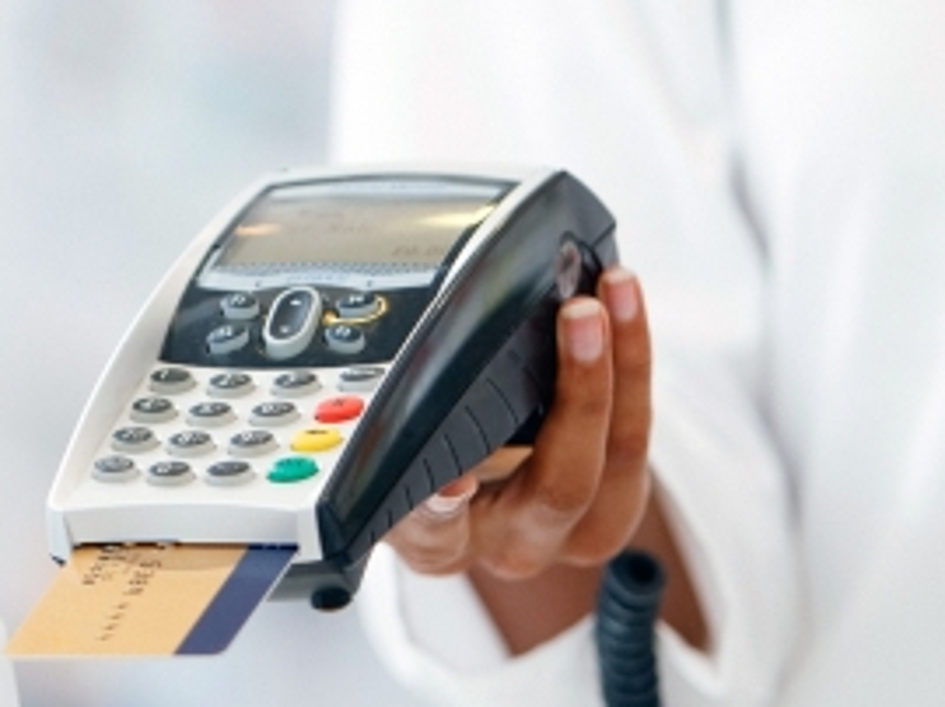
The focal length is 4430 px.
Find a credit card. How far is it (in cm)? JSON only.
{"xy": [148, 600], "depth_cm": 107.3}
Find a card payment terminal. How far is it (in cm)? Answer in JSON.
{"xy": [330, 365], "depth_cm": 113.1}
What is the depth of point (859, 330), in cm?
142.8
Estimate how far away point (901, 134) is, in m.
1.400
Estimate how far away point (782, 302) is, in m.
1.447
